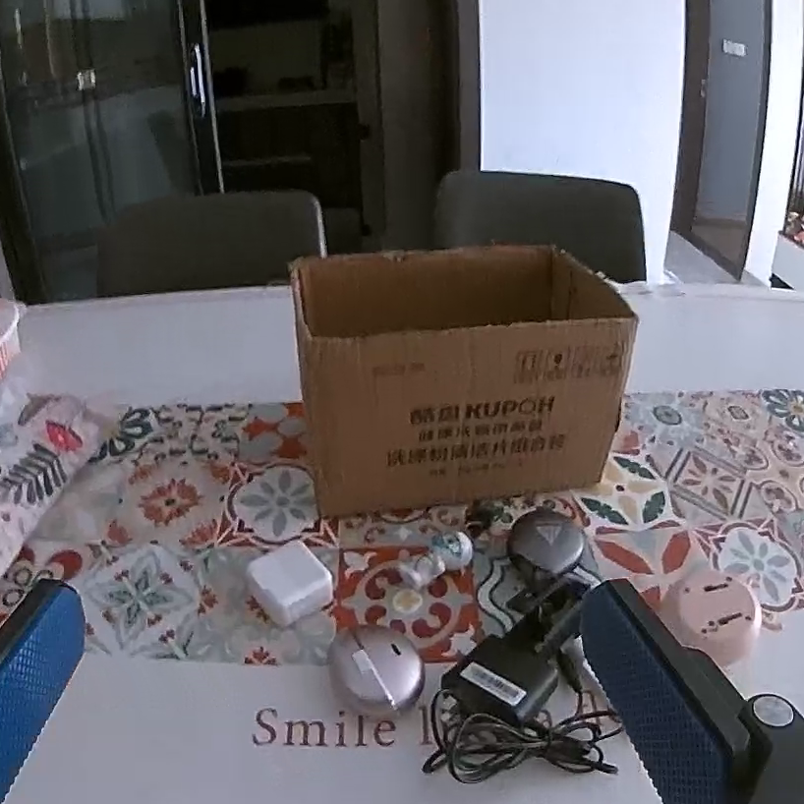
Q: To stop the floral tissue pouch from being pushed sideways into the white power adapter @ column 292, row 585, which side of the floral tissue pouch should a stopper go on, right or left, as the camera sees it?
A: right
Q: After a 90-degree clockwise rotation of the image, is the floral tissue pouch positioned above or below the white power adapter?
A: above
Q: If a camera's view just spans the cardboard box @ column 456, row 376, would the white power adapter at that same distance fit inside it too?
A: yes
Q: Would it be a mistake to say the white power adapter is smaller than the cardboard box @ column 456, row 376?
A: no
